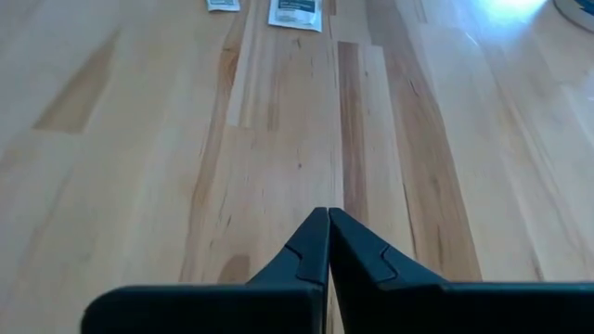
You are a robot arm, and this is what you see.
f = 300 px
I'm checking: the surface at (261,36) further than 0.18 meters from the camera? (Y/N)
Y
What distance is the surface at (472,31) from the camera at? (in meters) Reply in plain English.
The surface at (472,31) sits 0.324 meters from the camera.
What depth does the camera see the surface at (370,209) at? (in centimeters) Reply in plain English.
Seen from the camera, the surface at (370,209) lies at a depth of 20.3 centimeters.
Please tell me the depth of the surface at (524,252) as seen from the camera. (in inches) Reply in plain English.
From where the picture was taken, the surface at (524,252) is about 7.9 inches away.
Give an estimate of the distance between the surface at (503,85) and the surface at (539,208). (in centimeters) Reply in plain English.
The straight-line distance between the surface at (503,85) and the surface at (539,208) is 12.7 centimeters.
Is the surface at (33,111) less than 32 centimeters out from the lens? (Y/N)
Y
